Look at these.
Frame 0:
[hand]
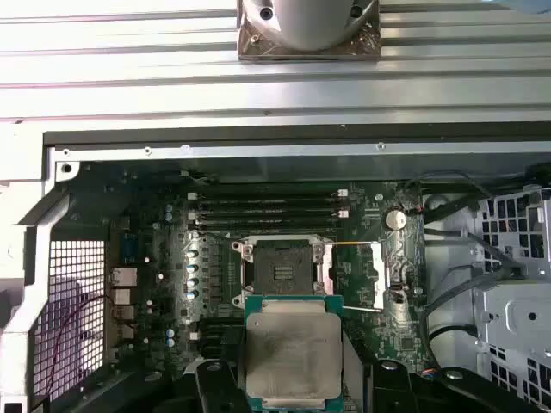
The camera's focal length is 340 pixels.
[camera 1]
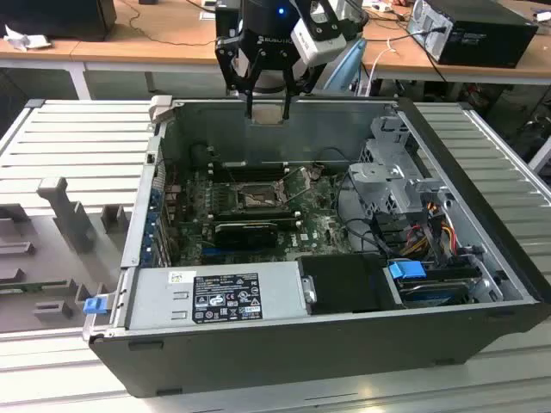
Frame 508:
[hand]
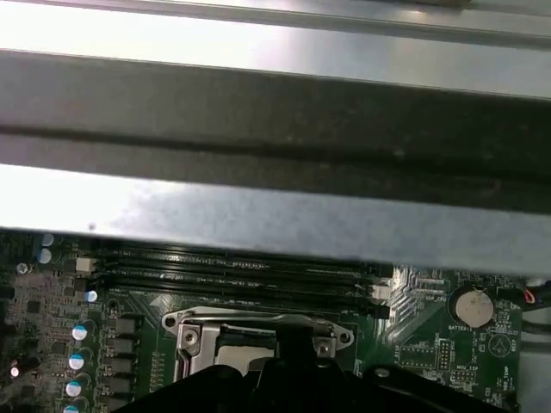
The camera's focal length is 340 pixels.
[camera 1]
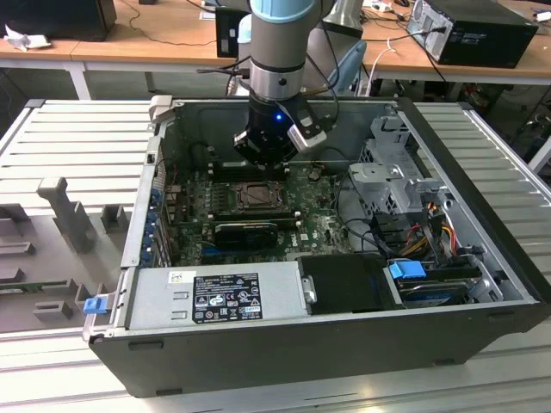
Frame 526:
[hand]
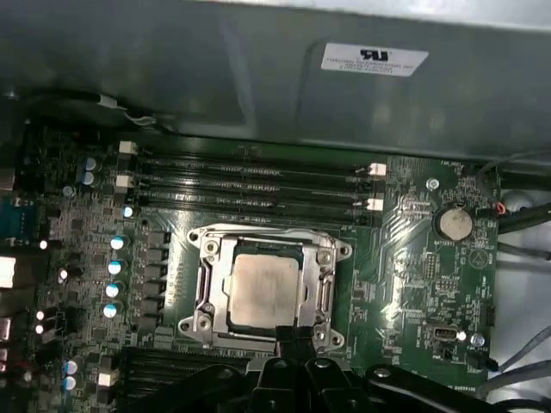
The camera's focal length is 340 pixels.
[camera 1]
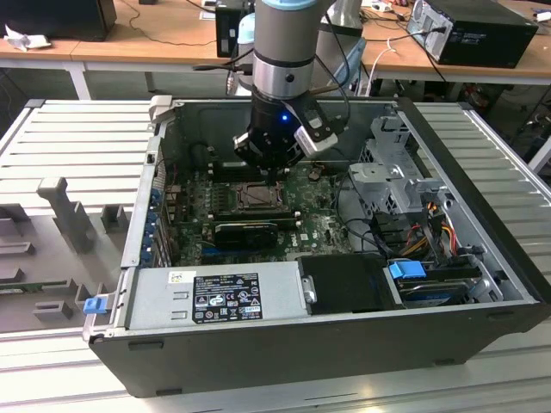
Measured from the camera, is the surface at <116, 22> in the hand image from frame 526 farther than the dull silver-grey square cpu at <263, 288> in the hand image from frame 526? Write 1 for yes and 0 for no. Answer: 0
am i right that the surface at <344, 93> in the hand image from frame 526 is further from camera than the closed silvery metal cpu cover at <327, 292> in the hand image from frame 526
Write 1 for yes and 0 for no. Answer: 0
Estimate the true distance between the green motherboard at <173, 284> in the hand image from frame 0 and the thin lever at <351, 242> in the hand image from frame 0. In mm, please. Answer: Roughly 183 mm in a straight line.
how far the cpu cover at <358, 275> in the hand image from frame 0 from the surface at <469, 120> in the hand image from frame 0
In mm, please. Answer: Just about 210 mm.
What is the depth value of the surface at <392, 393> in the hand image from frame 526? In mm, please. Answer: It's 101 mm away.
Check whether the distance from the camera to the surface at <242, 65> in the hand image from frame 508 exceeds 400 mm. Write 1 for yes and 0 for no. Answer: 0
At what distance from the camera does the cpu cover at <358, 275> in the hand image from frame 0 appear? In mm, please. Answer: Maybe 341 mm.
